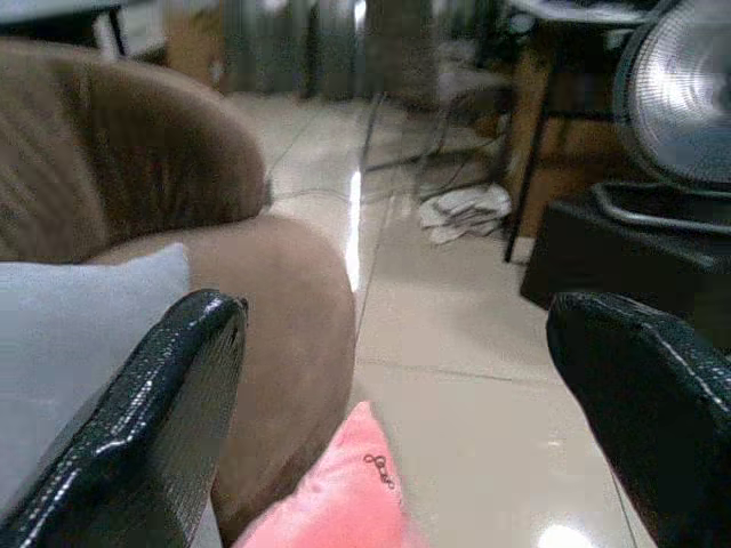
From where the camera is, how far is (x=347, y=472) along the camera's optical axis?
542 millimetres

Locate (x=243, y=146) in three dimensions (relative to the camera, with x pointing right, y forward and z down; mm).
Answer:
(-231, 873, -233)

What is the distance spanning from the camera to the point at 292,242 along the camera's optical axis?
0.817 metres

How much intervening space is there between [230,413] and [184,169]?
817mm

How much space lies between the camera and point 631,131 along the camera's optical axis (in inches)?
39.68

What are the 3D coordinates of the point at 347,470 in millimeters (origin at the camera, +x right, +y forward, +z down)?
(-22, 543, 235)

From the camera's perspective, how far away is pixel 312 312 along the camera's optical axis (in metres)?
0.672

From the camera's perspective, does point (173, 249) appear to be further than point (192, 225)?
No

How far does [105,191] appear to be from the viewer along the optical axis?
80.0 cm

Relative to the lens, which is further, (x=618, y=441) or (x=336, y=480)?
(x=336, y=480)

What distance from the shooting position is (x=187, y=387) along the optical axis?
69 millimetres

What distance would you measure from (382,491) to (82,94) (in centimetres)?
75.2

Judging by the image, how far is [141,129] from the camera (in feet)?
2.576

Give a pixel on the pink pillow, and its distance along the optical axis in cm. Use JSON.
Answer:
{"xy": [342, 502], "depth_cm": 51.2}

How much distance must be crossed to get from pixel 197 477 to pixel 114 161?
846 mm

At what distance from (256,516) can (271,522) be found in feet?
0.068

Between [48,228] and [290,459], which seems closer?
[290,459]

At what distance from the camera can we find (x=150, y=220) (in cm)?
85.8
